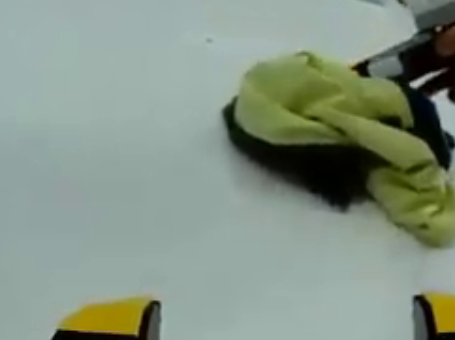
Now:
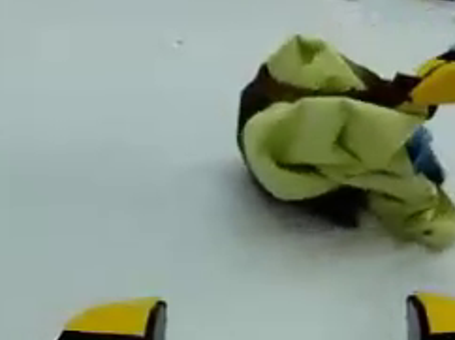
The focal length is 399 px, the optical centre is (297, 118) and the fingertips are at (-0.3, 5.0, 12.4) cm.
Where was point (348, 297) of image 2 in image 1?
[353, 295]
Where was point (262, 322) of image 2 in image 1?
[265, 316]
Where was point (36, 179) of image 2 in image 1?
[53, 171]
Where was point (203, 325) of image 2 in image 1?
[207, 320]
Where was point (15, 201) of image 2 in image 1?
[31, 192]
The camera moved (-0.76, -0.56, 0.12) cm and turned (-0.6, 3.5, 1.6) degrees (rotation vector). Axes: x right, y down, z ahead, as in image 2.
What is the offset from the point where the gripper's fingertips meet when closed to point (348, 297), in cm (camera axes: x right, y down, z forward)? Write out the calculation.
In image 1: (353, 295)
Lens distortion: too large to triangulate
Depth by eye ≈ 26.4 cm
Right of the camera ≈ 3.7 cm
Down from the camera ≈ 12.8 cm
From the fingertips = (right, down, depth) - fingertips = (3.7, 12.8, 26.4) - (-0.3, 5.0, 12.4) = (4.0, 7.8, 14.0) cm
Would the fingertips close on that exact spot? no
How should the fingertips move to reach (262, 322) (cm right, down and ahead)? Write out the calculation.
In image 1: (265, 316)
Lens distortion: too large to triangulate
Depth by eye ≈ 23.3 cm
Right of the camera ≈ -2.2 cm
Down from the camera ≈ 13.1 cm
From the fingertips = (right, down, depth) - fingertips = (-2.2, 13.1, 23.3) - (-0.3, 5.0, 12.4) = (-1.9, 8.1, 10.9) cm
Would the fingertips close on that exact spot? no
